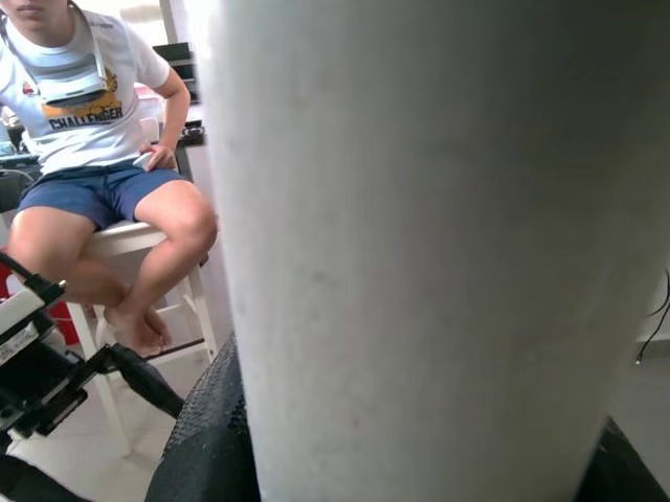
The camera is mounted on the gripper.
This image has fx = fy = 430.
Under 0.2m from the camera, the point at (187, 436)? yep
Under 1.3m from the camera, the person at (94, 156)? yep
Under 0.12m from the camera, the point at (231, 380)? yep
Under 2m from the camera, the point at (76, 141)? yep
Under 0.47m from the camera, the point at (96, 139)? nope
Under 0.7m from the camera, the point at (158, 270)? nope
